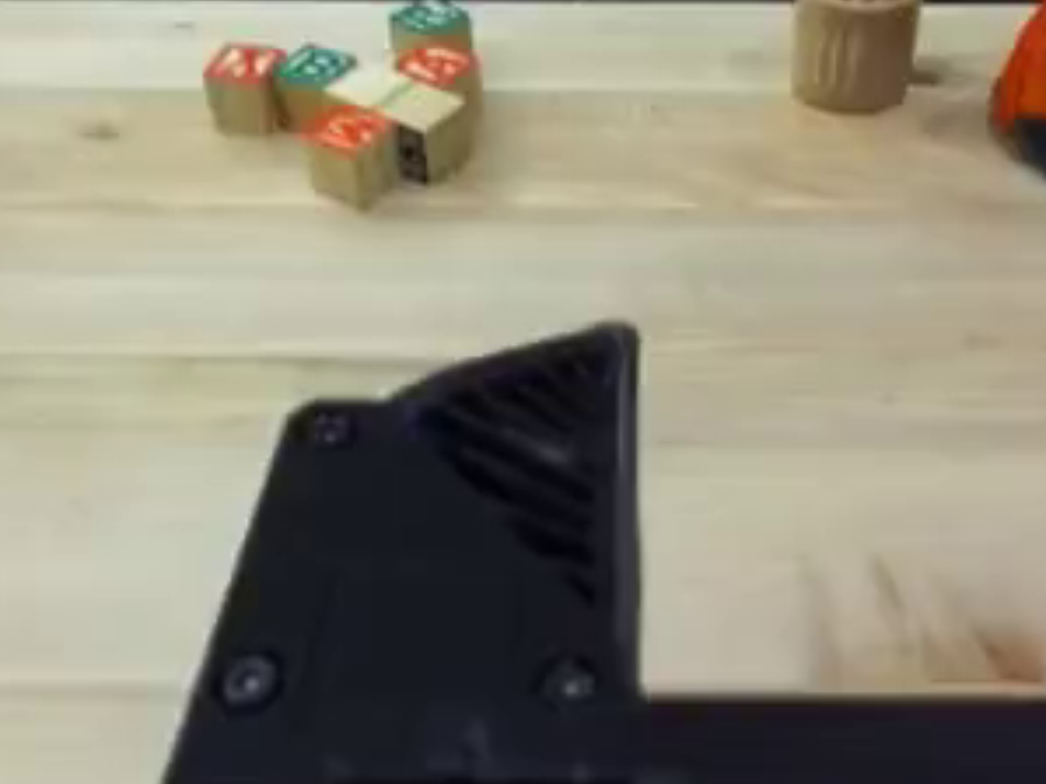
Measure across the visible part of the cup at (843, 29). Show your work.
True size ≈ 5.5 cm
Endpoints: (797, 26), (916, 34)
Size in pixels = √((916 - 797)² + (34 - 26)²) = 119 px
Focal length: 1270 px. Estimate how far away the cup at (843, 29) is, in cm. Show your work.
Depth = focal length · true size / size in pixels = 1270 · 5.5 / 119 = 58.7 cm
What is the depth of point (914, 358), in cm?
49.3
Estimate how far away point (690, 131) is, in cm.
60.7
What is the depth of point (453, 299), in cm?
51.9
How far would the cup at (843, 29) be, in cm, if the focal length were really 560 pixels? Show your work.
Depth = focal length · true size / size in pixels = 560 · 5.5 / 119 = 25.9 cm
